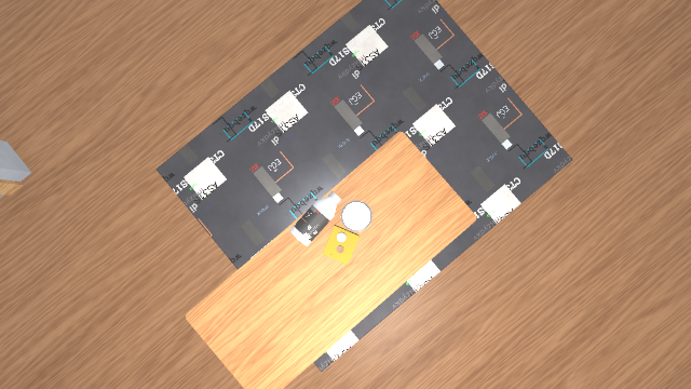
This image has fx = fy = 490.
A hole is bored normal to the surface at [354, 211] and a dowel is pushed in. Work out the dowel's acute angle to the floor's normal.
0 degrees

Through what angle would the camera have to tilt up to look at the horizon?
87 degrees

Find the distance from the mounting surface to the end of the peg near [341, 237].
0.052 meters

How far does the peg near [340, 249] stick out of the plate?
0.011 meters

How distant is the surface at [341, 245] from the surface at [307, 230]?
0.089 meters

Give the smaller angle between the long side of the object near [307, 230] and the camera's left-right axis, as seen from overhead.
48 degrees

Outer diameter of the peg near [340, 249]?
0.017 meters

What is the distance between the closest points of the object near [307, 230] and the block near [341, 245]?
0.014 meters

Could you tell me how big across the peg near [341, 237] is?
0.020 meters

